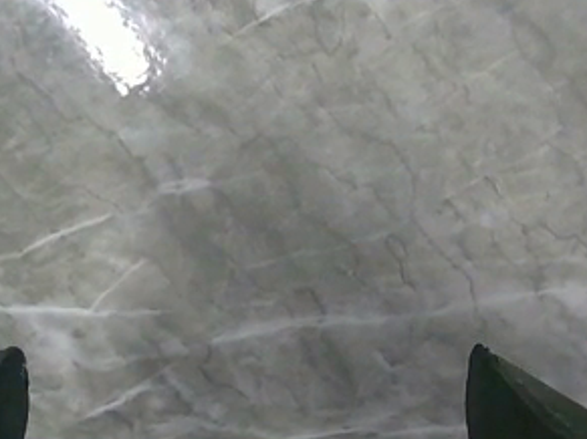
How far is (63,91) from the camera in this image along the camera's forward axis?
0.559 feet

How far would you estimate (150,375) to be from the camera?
185mm

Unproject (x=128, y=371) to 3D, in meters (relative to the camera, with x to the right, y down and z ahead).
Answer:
(-0.039, 0.036, 0.186)

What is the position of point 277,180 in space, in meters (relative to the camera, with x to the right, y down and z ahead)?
(-0.004, -0.008, 0.172)

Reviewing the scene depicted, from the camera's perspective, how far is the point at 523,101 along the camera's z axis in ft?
0.544

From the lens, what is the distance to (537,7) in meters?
0.161

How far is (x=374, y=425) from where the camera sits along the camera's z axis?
0.608 ft

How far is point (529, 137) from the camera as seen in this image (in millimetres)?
167

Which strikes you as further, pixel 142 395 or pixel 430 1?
pixel 142 395

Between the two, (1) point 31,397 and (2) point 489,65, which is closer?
(2) point 489,65

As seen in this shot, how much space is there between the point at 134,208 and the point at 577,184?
9.5cm

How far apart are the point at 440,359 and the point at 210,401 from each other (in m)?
0.055

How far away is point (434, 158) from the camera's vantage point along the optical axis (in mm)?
169

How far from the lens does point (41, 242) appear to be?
0.179 m

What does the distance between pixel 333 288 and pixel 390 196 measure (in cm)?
2.4

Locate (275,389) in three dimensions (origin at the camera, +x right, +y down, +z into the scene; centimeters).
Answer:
(-0.4, 4.0, 18.5)

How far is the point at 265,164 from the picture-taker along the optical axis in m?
0.172

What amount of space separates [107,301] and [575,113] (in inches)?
4.32

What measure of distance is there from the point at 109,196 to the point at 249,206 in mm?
31

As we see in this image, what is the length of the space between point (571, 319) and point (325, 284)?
5.5 centimetres
